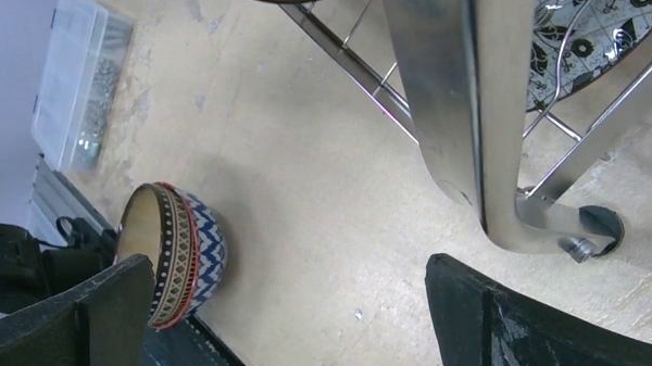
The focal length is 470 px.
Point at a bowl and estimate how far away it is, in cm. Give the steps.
Location: (155, 227)
Edge pixels: (154, 326), (159, 186)
Size in the image = √((159 − 154)² + (326 − 186)²) = 140 px
Real size ≈ 10.3 cm
Depth = focal length × real size / size in the image = 470 × 10.3 / 140 = 34.6 cm
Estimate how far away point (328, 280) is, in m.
0.325
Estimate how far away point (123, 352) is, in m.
0.123
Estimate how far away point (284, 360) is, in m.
0.351
